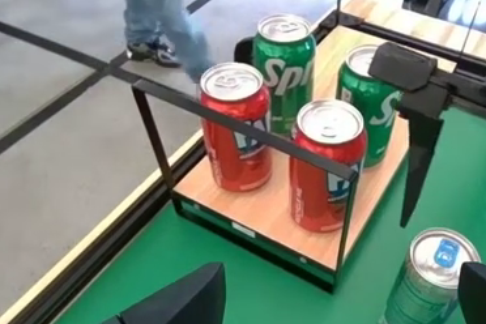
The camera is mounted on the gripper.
Pulling the silver lid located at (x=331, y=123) to centre it in the picture: is the trailing edge its left or right side?

Right.

Which side should I shove the silver lid from, right or left, so it slides out of the frame across the closer side edge?

Left.

